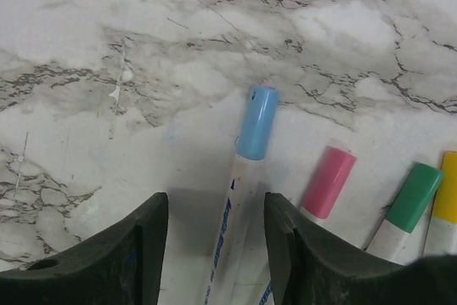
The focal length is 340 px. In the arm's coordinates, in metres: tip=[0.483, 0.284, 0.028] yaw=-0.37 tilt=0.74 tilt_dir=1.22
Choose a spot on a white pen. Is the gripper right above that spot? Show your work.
White pen: at (230, 250)
Where the gripper would land: (217, 195)
Gap right in the picture ~ 0.006 m
Gap up in the picture ~ -0.024 m
Picture right, in the arm's axes = (cos(yaw), sin(yaw)) = (cos(-0.37), sin(-0.37)) = (0.932, -0.362)
Picture up, in the arm's axes = (-sin(yaw), cos(yaw)) = (0.362, 0.932)
Move = gap right * picture right + gap up * picture up = 0.006 * (0.932, -0.362) + (-0.024) * (0.362, 0.932) = (-0.003, -0.025) m
Target = tip + move = (0.483, 0.284) + (-0.003, -0.025) = (0.480, 0.259) m
Distance to move = sqrt((-0.003)**2 + (-0.025)**2) = 0.025 m
Lined up (within 0.02 m)? 0.025 >= 0.02, so no
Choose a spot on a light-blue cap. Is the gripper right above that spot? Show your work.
Light-blue cap: at (257, 121)
Where the gripper would land: (217, 195)
Gap right in the picture ~ 0.018 m
Gap up in the picture ~ 0.034 m
Picture right, in the arm's axes = (cos(yaw), sin(yaw)) = (cos(-0.37), sin(-0.37)) = (0.932, -0.362)
Picture up, in the arm's axes = (-sin(yaw), cos(yaw)) = (0.362, 0.932)
Move = gap right * picture right + gap up * picture up = 0.018 * (0.932, -0.362) + 0.034 * (0.362, 0.932) = (0.029, 0.025) m
Target = tip + move = (0.483, 0.284) + (0.029, 0.025) = (0.512, 0.309) m
Distance to move = sqrt(0.029**2 + 0.025**2) = 0.038 m
Lined up (within 0.02 m)? 0.038 >= 0.02, so no
